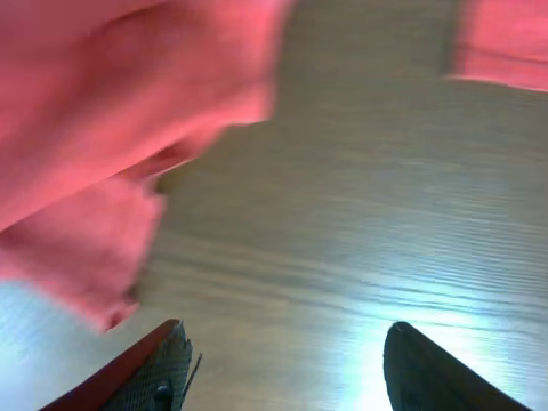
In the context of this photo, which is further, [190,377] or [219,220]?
[190,377]

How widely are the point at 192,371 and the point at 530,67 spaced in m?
0.256

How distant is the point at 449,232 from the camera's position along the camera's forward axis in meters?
0.206

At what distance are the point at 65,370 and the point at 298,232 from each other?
6.92 inches

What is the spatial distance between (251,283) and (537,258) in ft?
0.542

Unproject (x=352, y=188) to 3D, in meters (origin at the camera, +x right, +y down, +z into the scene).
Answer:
(0.043, -0.009, 0.203)

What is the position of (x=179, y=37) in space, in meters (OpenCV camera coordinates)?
(-0.047, -0.084, 0.186)

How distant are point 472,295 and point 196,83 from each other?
19.5 cm

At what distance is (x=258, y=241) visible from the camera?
0.699 feet

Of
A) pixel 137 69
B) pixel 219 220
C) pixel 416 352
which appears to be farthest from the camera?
pixel 219 220

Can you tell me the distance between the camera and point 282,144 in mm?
200

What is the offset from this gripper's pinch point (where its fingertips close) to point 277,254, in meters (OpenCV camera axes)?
(0.000, -0.007, 0.119)

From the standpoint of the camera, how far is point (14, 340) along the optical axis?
237mm

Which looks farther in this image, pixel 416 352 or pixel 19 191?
pixel 19 191

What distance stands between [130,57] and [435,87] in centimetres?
15.8

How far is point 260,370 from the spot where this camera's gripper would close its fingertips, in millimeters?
154

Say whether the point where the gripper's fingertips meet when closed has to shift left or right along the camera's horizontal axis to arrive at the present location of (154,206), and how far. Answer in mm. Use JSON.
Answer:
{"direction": "left", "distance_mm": 70}

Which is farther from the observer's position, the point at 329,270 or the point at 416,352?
the point at 329,270

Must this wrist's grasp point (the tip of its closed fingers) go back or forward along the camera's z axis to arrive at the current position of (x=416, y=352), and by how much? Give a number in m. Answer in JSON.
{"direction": "back", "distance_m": 0.021}

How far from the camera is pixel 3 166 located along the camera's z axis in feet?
0.673

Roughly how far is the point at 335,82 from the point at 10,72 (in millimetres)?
170

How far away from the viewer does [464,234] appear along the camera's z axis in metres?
0.205

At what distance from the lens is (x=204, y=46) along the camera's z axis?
0.186 meters

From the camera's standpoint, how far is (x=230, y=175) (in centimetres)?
20.6

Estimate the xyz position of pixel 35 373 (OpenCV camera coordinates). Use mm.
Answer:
(-153, 109, 242)

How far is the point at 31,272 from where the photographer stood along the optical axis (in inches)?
8.66

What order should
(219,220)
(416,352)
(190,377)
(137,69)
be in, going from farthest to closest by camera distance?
1. (190,377)
2. (219,220)
3. (137,69)
4. (416,352)
